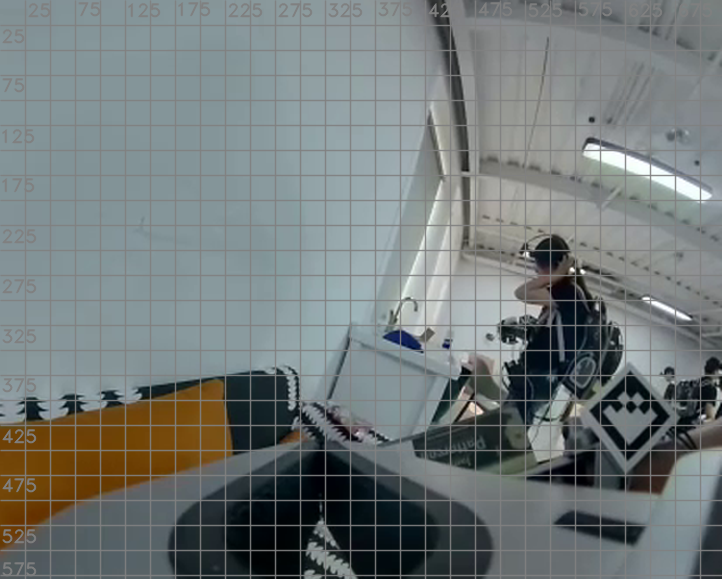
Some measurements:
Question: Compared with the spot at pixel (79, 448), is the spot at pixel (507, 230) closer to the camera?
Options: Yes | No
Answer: No

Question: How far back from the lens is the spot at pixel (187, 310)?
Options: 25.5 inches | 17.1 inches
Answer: 17.1 inches

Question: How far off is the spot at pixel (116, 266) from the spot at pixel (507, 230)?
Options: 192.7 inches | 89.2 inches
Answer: 192.7 inches

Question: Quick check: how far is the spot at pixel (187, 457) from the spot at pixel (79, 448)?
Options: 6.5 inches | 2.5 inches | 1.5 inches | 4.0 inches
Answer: 6.5 inches

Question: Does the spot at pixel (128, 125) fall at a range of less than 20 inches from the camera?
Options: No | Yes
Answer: Yes

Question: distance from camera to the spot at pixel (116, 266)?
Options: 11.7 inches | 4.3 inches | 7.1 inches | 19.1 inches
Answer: 11.7 inches

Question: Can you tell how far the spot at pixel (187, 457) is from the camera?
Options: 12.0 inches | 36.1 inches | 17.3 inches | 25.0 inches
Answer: 12.0 inches

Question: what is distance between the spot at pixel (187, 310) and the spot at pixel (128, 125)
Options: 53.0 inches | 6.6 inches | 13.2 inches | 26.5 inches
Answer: 13.2 inches

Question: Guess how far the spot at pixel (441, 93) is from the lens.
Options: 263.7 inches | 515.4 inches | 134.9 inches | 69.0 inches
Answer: 69.0 inches

